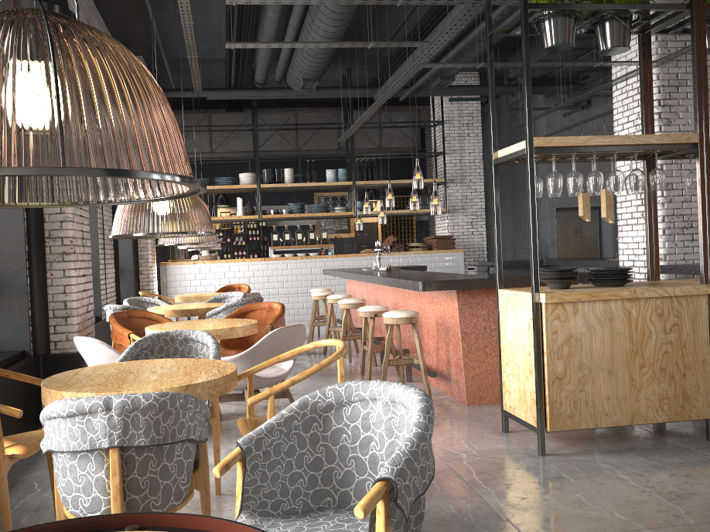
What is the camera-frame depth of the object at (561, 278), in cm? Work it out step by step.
Opposite edges: (539, 278), (578, 278)
Physical span across the line of sight ~ 26.4 cm
Span in pixels = 578 - 539 = 39 px
Focal length ~ 690 px
Depth = focal length * physical span / span in pixels = 690 * 26.4 / 39 = 467.1 cm
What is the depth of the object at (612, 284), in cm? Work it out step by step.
Opposite edges: (591, 282), (629, 282)
Physical span across the line of sight ~ 26.5 cm
Span in pixels = 629 - 591 = 38 px
Depth = focal length * physical span / span in pixels = 690 * 26.5 / 38 = 481.2 cm
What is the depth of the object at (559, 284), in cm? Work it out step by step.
Opposite edges: (541, 281), (577, 281)
Physical span across the line of sight ~ 24.8 cm
Span in pixels = 577 - 541 = 36 px
Depth = focal length * physical span / span in pixels = 690 * 24.8 / 36 = 475.3 cm
